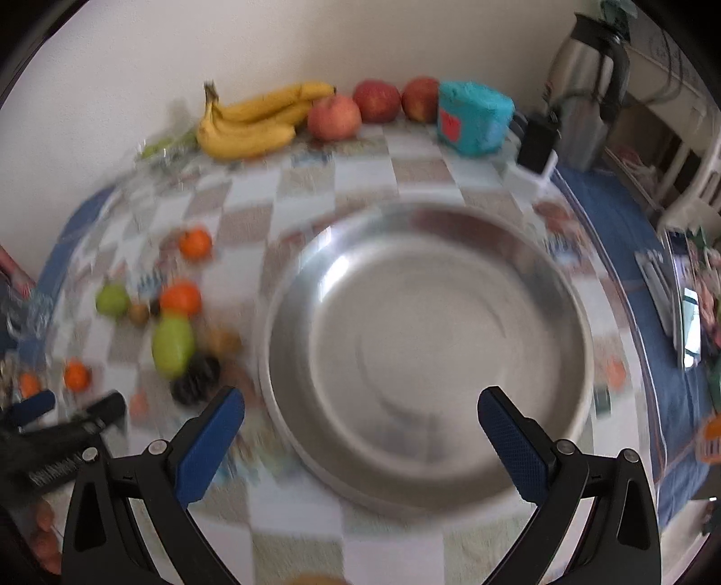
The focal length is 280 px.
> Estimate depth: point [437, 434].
6.5 in
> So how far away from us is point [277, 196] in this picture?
11.0 in
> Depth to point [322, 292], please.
8.3 in
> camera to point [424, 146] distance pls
12.1 in
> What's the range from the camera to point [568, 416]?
5.3 in
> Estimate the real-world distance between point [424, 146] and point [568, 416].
13.3 in
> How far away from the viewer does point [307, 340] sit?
7.7 in
